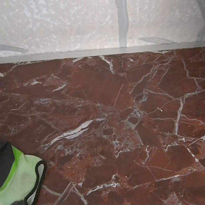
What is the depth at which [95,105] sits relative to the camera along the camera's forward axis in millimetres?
435

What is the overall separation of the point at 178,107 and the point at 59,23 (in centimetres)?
32.1

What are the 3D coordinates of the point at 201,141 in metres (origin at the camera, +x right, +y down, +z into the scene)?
(0.186, 0.067, 0.369)

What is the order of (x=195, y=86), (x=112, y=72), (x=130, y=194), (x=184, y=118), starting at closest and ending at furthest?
(x=130, y=194) < (x=184, y=118) < (x=195, y=86) < (x=112, y=72)

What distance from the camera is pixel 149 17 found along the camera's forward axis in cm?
47.8

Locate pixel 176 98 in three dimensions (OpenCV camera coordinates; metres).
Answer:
(0.157, -0.008, 0.422)

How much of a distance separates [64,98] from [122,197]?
22.1 centimetres

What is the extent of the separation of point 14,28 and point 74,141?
29.0 cm

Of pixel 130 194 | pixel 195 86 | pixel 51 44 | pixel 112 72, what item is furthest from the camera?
pixel 51 44

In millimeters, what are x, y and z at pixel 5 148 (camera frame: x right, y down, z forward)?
(-169, 76, 390)

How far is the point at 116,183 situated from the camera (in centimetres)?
35.1

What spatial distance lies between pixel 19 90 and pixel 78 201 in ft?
0.87

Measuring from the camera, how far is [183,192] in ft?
1.08

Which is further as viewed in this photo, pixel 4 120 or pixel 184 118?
pixel 4 120

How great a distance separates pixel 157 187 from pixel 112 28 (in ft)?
1.14

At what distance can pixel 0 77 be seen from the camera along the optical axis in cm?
50.3

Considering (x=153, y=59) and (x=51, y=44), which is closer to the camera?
(x=153, y=59)

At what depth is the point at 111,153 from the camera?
379 millimetres

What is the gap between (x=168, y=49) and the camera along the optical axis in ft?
1.62

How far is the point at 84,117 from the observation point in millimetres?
424

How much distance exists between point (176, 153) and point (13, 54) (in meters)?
0.46

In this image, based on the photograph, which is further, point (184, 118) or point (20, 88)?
point (20, 88)

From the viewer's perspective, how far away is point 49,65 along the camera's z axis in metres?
0.51
